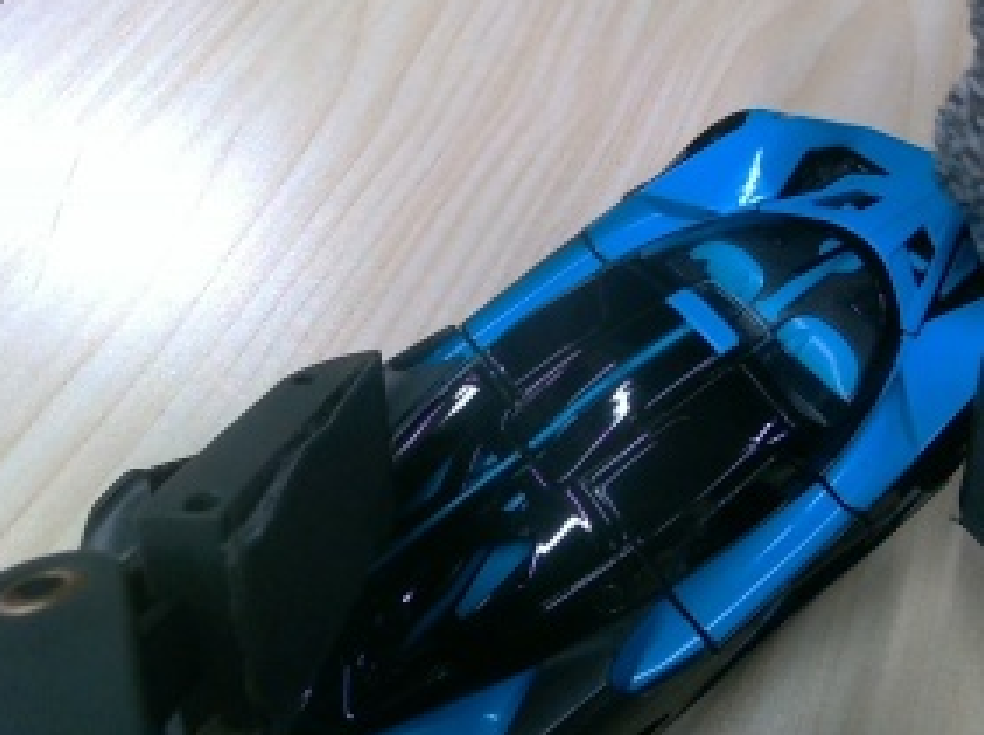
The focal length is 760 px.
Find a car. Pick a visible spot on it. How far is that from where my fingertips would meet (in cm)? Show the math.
Where the fingertips would meet: at (670, 401), depth ≈ 11.4 cm
Car: at (681, 425), depth ≈ 9.5 cm
Ahead = object depth − fingertip depth = 9.5 − 11.4 = -1.9 cm
Right of the fingertips ≈ 0.0 cm
Down from the fingertips ≈ 0.2 cm
Distance = √(ahead² + right² + down²) = √((-1.9)² + 0.0² + 0.2²) = 1.9 cm
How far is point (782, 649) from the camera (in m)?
0.113
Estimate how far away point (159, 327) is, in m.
0.158
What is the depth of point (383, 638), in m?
0.092
